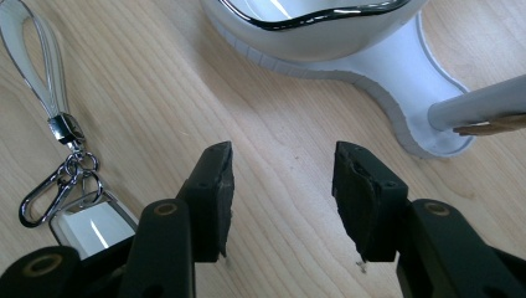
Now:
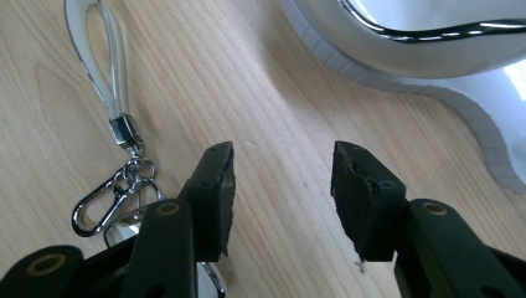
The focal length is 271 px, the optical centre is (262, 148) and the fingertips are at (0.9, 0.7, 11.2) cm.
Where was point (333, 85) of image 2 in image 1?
[255, 76]
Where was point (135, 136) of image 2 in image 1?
[74, 132]
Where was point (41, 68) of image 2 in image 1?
out of view
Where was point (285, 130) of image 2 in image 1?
[215, 119]
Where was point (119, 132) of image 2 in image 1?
[58, 129]
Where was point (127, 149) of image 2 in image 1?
[67, 144]
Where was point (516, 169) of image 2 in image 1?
[415, 137]
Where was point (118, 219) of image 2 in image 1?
[63, 208]
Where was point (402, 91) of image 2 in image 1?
[315, 77]
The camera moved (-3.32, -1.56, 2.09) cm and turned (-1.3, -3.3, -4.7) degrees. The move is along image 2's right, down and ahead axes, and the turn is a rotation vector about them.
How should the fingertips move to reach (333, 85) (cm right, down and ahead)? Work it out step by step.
Match in image 1: (255, 76)
Lens distortion: small
With the camera's turn undone = (255, 76) rotated by (1.3, 3.3, 4.7) degrees = (277, 70)
Disparity in x = 277 - 333 = -56 px
Pixels from centre = 277 - 262 = 15 px
Depth = (focal length * move right - pixels from centre * move ahead) / disparity = (271 * (-3.32) - 15 * 2.09) / (-56) = (-899.72 - 31.35) / (-56) = -931.07 / (-56) = 16.6 cm
Right of the camera = (x - centre x) * depth / focal length = (333 - 262) * 16.6 / 271 = 4.3 cm
Down from the camera = (y - centre y) * depth / focal length = (85 - 148) * 16.6 / 271 = -3.9 cm
From the fingertips = (right, down, depth) - fingertips = (4.3, -3.9, 16.6) - (0.9, 0.7, 11.2) = (3.4, -4.6, 5.4) cm
Between the fingers? no
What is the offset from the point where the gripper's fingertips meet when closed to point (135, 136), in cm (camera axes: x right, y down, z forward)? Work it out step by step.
Match in image 1: (74, 132)
Lens distortion: small
With the camera's turn undone = (74, 132) rotated by (1.3, 3.3, 4.7) degrees = (98, 112)
Disparity in x = 98 - 135 = -37 px
Pixels from centre = 98 - 262 = -164 px
Depth = (focal length * move right - pixels from centre * move ahead) / disparity = (271 * (-3.32) - (-164) * 2.09) / (-37) = (-899.72 - (-342.76)) / (-37) = -556.96 / (-37) = 15.1 cm
Right of the camera = (x - centre x) * depth / focal length = (135 - 262) * 15.1 / 271 = -7.1 cm
Down from the camera = (y - centre y) * depth / focal length = (136 - 148) * 15.1 / 271 = -0.7 cm
From the fingertips = (right, down, depth) - fingertips = (-7.1, -0.7, 15.1) - (0.9, 0.7, 11.2) = (-8.0, -1.4, 3.9) cm
Between the fingers? no
